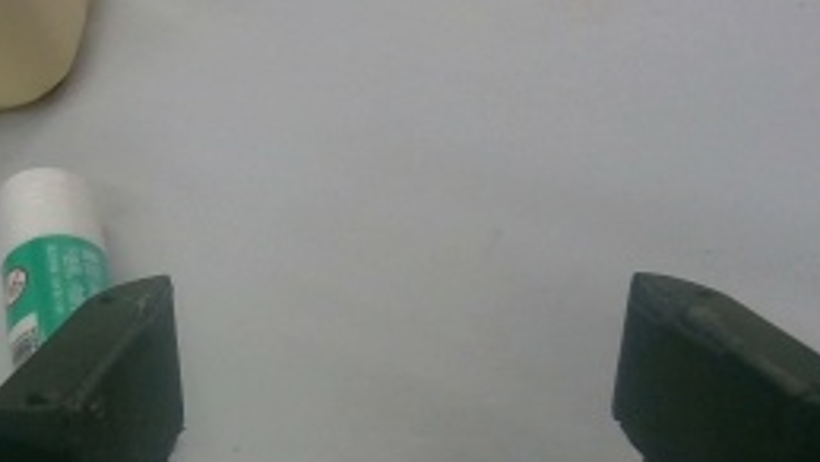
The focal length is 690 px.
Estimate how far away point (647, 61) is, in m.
0.195
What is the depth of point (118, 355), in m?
0.080
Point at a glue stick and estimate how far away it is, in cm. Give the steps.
Location: (55, 267)
Opposite edges: (1, 268), (105, 257)
Apparent span = √((105 - 1)² + (268 - 257)²) = 105 px
Physical span ≈ 2.4 cm
Distance from the camera = focal length · physical span / apparent span = 690 · 2.4 / 105 = 15.8 cm
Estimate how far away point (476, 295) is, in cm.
16.5
